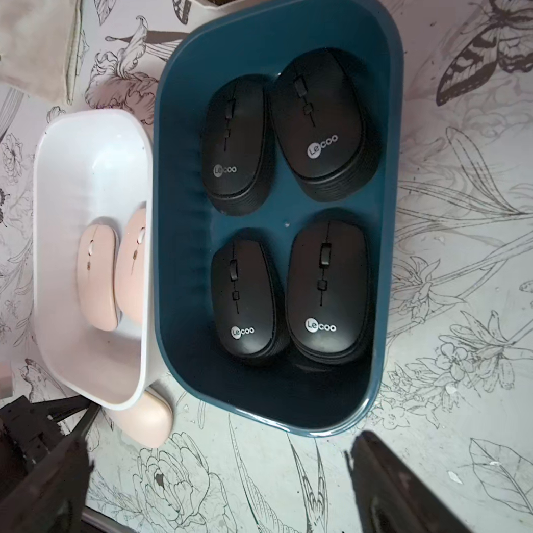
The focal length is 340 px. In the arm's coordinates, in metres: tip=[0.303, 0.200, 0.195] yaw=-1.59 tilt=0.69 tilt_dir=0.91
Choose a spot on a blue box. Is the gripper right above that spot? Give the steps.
Blue box: at (310, 399)
Going straight down, the gripper lands at: (352, 329)
Gap right in the image ≈ -0.024 m
Gap up in the image ≈ -0.048 m
Image right, in the arm's axes = (cos(yaw), sin(yaw)) = (cos(-1.59), sin(-1.59)) = (-0.019, -1.000)
Image up, in the arm's axes = (-sin(yaw), cos(yaw)) = (1.000, -0.019)
Move = gap right × image right + gap up × image up = -0.024 × (-0.019, -1.000) + (-0.048) × (1.000, -0.019) = (-0.048, 0.025) m
New position = tip + move = (0.303, 0.200) + (-0.048, 0.025) = (0.255, 0.225) m
Length of the move = √((-0.048)² + 0.025²) = 0.054 m
Lined up (within 0.02 m)? 0.054 ≥ 0.02, so no
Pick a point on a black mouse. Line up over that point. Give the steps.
Black mouse: at (324, 129)
Going straight down, the gripper lands at: (352, 329)
Gap right in the image ≈ -0.020 m
Gap up in the image ≈ 0.121 m
Image right, in the arm's axes = (cos(yaw), sin(yaw)) = (cos(-1.59), sin(-1.59)) = (-0.019, -1.000)
Image up, in the arm's axes = (-sin(yaw), cos(yaw)) = (1.000, -0.019)
Move = gap right × image right + gap up × image up = -0.020 × (-0.019, -1.000) + 0.121 × (1.000, -0.019) = (0.121, 0.018) m
New position = tip + move = (0.303, 0.200) + (0.121, 0.018) = (0.424, 0.218) m
Length of the move = √(0.121² + 0.018²) = 0.122 m
Lined up to begin with (within 0.02 m)? 0.122 ≥ 0.02, so no
